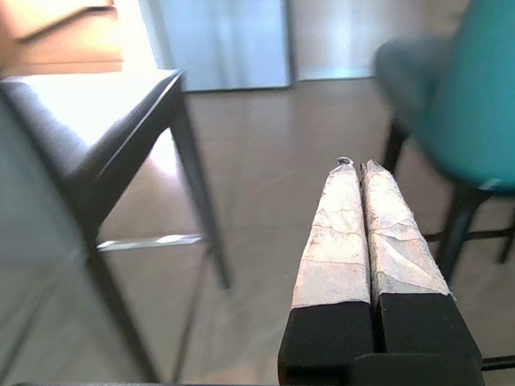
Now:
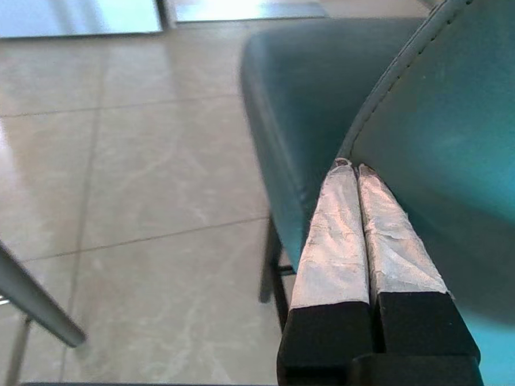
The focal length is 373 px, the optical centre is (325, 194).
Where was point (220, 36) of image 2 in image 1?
[331, 91]
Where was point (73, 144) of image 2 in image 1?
[223, 160]
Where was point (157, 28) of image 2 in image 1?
[286, 83]
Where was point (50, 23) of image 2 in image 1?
[212, 79]
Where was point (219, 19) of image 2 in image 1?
[332, 78]
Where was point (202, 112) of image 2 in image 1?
[318, 143]
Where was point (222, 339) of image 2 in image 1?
hidden
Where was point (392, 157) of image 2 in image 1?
[475, 36]
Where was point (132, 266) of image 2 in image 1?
[264, 243]
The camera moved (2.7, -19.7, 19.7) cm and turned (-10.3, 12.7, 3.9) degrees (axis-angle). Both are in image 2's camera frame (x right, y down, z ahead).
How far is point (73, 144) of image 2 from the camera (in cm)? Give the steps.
Same point in image 1: (223, 160)
Lens distortion: small
Without the rotation = (223, 160) rotated by (10.3, -12.7, -3.9) degrees = (116, 95)
Parallax in y = 95 − 144 = -49 px
Pixels from centre = 95 − 194 = -99 px
Depth = (focal length × move down − pixels from centre × move ahead) ÷ parallax = (373 × (-19.7) − (-99) × 19.7) ÷ (-49) = (-7348.1 − (-1950.3)) ÷ (-49) = -5397.8 ÷ (-49) = 110.2 cm
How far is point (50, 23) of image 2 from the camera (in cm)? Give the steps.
Same point in image 1: (212, 79)
Lens distortion: too large to triangulate
Estimated depth ≈ 145.1 cm
